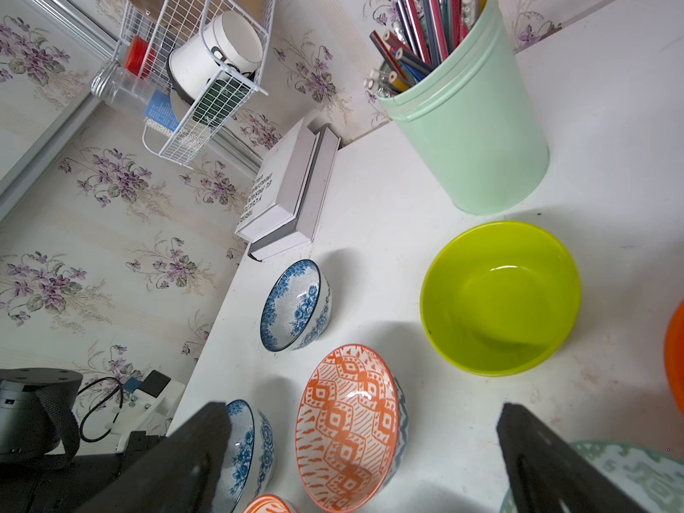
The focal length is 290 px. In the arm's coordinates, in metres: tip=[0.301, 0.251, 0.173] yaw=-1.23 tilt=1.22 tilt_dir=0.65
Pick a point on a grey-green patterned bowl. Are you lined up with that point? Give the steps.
Grey-green patterned bowl: pixel (661, 482)
Where the gripper would land, going straight down: (518, 455)
Gap right in the image: about 0.069 m
Gap up in the image: about -0.015 m
Image right, in the arm's axes = (cos(yaw), sin(yaw)) = (cos(-1.23), sin(-1.23)) = (0.334, -0.942)
Image up, in the arm's axes = (-sin(yaw), cos(yaw)) = (0.942, 0.334)
Move = gap right * image right + gap up * image up = 0.069 * (0.334, -0.942) + (-0.015) * (0.942, 0.334) = (0.009, -0.070) m
New position = tip + move = (0.301, 0.251) + (0.009, -0.070) = (0.310, 0.181) m
Length of the move = sqrt(0.009^2 + (-0.070)^2) = 0.071 m
Lined up (within 0.02 m)? 0.071 >= 0.02, so no
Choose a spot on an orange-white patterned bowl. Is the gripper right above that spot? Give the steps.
Orange-white patterned bowl: pixel (351, 423)
Where the gripper would land, going straight down: (518, 455)
Gap right in the image: about -0.141 m
Gap up in the image: about 0.030 m
Image right, in the arm's axes = (cos(yaw), sin(yaw)) = (cos(-1.23), sin(-1.23)) = (0.334, -0.942)
Image up, in the arm's axes = (-sin(yaw), cos(yaw)) = (0.942, 0.334)
Move = gap right * image right + gap up * image up = -0.141 * (0.334, -0.942) + 0.030 * (0.942, 0.334) = (-0.019, 0.143) m
New position = tip + move = (0.301, 0.251) + (-0.019, 0.143) = (0.282, 0.394) m
Length of the move = sqrt((-0.019)^2 + 0.143^2) = 0.144 m
Lined up (within 0.02 m)? 0.144 >= 0.02, so no
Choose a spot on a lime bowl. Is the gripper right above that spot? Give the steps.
Lime bowl: pixel (502, 284)
Where the gripper would land, going straight down: (518, 455)
Gap right in the image: about 0.026 m (measured in the arm's xy plane; from this camera angle, the point appears left of the landing spot)
Gap up in the image: about 0.113 m
Image right, in the arm's axes = (cos(yaw), sin(yaw)) = (cos(-1.23), sin(-1.23)) = (0.334, -0.942)
Image up, in the arm's axes = (-sin(yaw), cos(yaw)) = (0.942, 0.334)
Move = gap right * image right + gap up * image up = 0.026 * (0.334, -0.942) + 0.113 * (0.942, 0.334) = (0.115, 0.013) m
New position = tip + move = (0.301, 0.251) + (0.115, 0.013) = (0.416, 0.264) m
Length of the move = sqrt(0.115^2 + 0.013^2) = 0.116 m
Lined up (within 0.02 m)? 0.116 >= 0.02, so no
